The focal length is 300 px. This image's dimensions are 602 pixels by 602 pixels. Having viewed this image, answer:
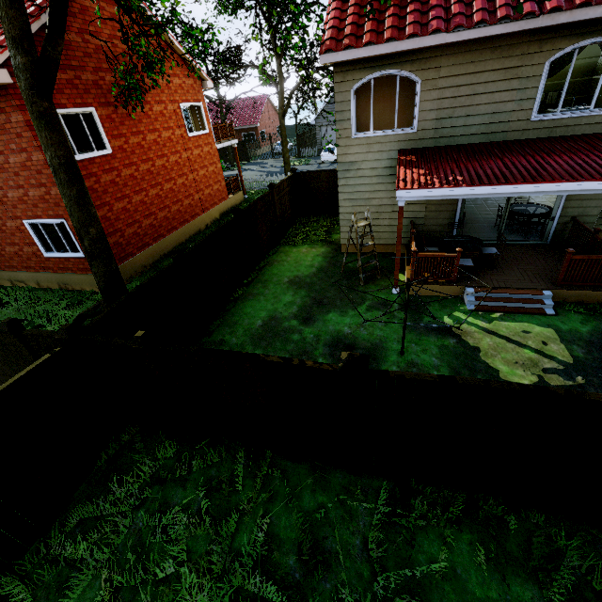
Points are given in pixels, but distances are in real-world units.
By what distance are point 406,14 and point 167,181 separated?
10.9 m

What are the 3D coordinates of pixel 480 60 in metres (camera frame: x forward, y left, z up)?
(8.09, -4.81, 6.46)

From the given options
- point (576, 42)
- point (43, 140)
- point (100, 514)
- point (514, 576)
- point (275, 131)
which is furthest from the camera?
point (275, 131)

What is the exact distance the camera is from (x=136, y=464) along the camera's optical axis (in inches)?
218

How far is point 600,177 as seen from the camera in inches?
251

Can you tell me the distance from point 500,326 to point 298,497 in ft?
20.4

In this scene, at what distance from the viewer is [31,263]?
1187 cm

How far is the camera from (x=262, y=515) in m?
4.59

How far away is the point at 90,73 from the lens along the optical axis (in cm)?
1014

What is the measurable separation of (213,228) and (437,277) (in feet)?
39.5

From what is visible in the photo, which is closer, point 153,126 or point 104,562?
point 104,562

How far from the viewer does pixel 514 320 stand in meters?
7.65

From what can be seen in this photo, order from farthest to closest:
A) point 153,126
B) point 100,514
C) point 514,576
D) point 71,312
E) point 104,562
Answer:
point 153,126, point 71,312, point 100,514, point 104,562, point 514,576

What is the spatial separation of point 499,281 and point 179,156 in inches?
567

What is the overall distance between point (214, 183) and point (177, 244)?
4.98 meters

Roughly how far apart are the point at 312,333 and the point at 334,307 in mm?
1340

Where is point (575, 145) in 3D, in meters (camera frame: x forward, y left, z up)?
(7.89, -7.18, 4.08)

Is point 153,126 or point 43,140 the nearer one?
point 43,140

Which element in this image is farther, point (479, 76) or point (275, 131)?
point (275, 131)

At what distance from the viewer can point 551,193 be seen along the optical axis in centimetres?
671

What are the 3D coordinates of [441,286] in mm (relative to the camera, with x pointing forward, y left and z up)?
(8734, -4081, 423)

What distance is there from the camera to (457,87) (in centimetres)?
850

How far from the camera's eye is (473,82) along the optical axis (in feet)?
27.4
